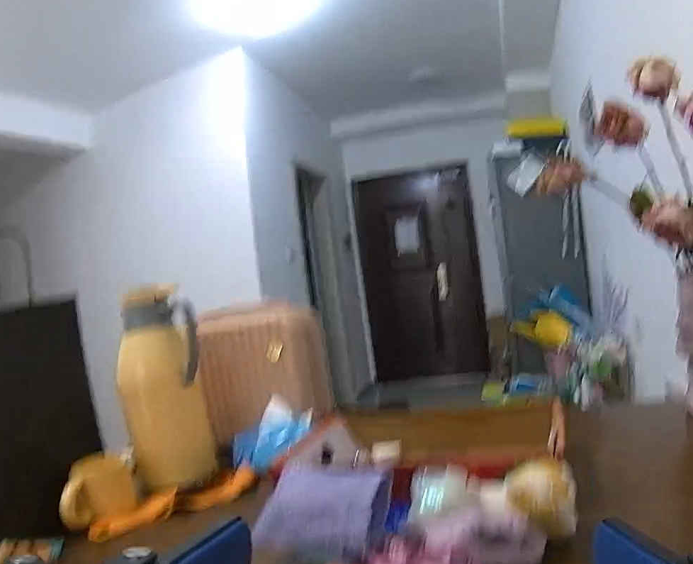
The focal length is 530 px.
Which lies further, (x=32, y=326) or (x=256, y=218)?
(x=256, y=218)

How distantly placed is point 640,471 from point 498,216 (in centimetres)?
286.9

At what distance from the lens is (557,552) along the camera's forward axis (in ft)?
1.280

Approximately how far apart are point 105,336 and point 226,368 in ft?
9.977

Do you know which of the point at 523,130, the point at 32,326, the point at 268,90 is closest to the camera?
the point at 32,326

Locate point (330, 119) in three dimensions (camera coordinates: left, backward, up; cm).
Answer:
(19.0, -500.6, 159.5)

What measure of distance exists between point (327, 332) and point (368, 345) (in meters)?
0.985

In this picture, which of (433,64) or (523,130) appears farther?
(433,64)

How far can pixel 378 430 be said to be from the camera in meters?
0.750

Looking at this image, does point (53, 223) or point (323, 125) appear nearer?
point (53, 223)

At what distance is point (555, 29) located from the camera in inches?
112.92

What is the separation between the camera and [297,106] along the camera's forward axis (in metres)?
4.208

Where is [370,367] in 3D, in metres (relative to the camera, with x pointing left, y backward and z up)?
(-0.239, -5.151, -0.836)

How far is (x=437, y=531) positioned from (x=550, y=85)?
382.1 cm

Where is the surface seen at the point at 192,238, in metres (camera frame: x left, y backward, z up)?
(0.990, -3.304, 0.305)

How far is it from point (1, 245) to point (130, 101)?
1.701 metres

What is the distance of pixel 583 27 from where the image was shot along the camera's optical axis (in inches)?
82.98

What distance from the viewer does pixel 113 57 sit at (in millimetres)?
2928

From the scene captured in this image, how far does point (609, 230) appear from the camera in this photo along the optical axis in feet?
7.641

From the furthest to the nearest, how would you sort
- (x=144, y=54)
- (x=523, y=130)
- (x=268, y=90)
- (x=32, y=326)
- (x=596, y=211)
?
(x=268, y=90), (x=523, y=130), (x=144, y=54), (x=596, y=211), (x=32, y=326)

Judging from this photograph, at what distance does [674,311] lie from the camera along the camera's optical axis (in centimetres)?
143.1

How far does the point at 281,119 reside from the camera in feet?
12.610

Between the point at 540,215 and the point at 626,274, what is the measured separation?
1.129m
